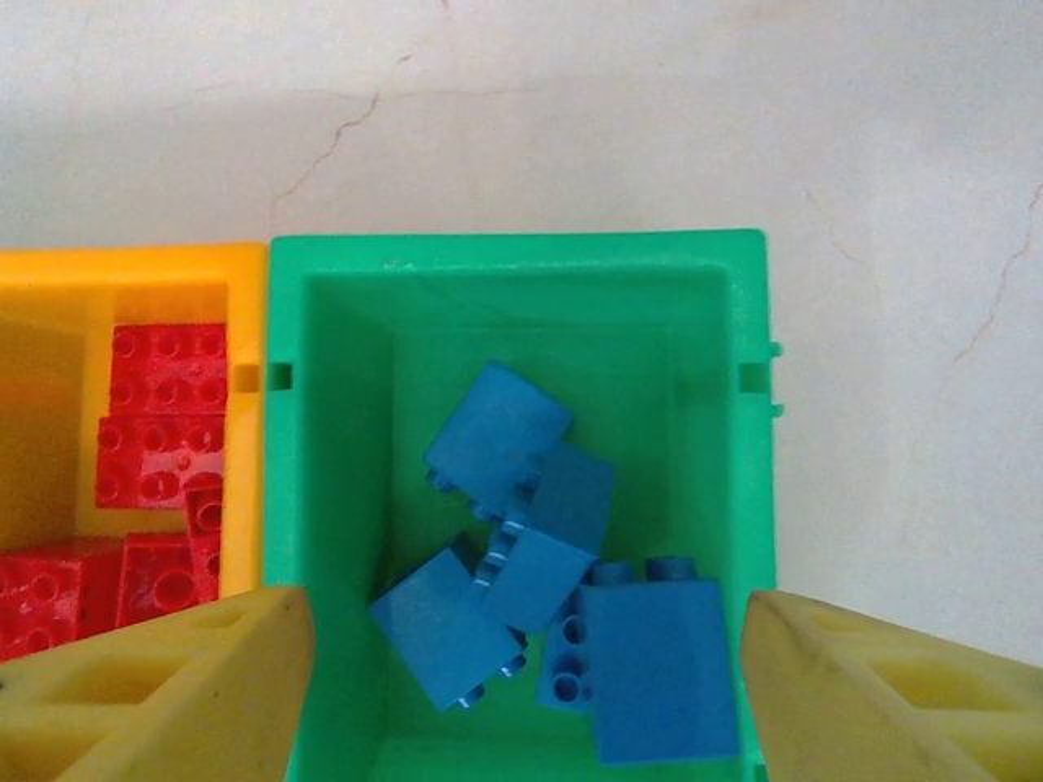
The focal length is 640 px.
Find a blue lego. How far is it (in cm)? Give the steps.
Pixel: (429, 615)
Edges: (414, 571), (488, 677)
Size in pixels = sqrt((488 - 414)^2 + (677 - 571)^2) = 129 px
Real size: about 3.8 cm
Depth = focal length * real size / size in pixels = 640 * 3.8 / 129 = 18.9 cm
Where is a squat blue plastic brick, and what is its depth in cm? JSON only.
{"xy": [545, 546], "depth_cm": 15.7}
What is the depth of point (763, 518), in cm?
14.4
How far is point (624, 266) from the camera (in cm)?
15.0
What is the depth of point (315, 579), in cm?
15.8
